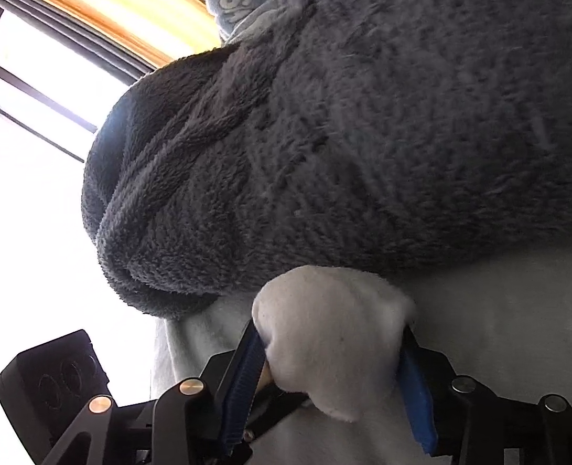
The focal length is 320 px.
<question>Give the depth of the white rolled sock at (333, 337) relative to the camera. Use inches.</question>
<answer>3.7</answer>
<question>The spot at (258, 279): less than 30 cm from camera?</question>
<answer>yep</answer>
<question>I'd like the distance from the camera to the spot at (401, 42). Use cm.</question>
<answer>8.9</answer>
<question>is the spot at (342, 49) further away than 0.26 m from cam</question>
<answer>nope</answer>
